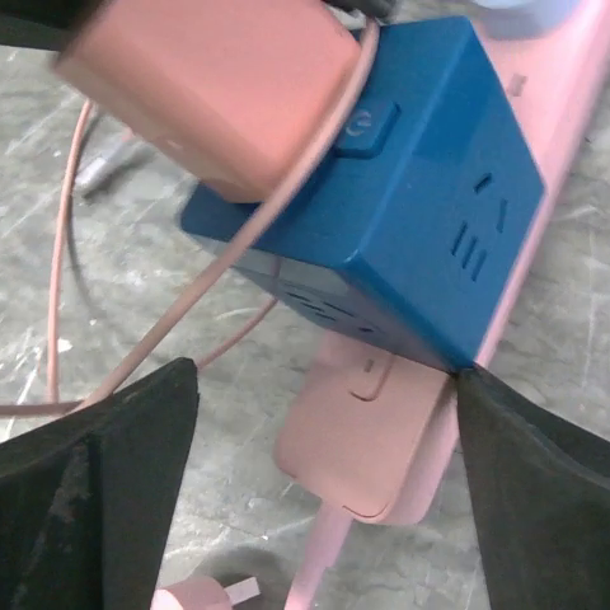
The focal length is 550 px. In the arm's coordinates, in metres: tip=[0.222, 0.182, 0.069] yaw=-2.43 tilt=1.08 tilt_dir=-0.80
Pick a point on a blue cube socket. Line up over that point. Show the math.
Blue cube socket: pixel (385, 253)
Spot straight below the gripper: (330, 375)
Offset right in the image ≈ 0.018 m
Offset up in the image ≈ 0.018 m
Image right, in the arm's axes = (cos(yaw), sin(yaw)) = (cos(-2.43), sin(-2.43)) = (-0.757, -0.653)
Image up, in the arm's axes = (-sin(yaw), cos(yaw)) = (0.653, -0.757)
Move = offset right × image right + offset up × image up = 0.018 × (-0.757, -0.653) + 0.018 × (0.653, -0.757) = (-0.002, -0.025) m
Goal = tip + move = (0.222, 0.182) + (-0.002, -0.025) = (0.220, 0.157) m
Length of the move = √((-0.002)² + (-0.025)²) = 0.025 m
Lined up before moving (within 0.02 m)? 0.025 ≥ 0.02, so no
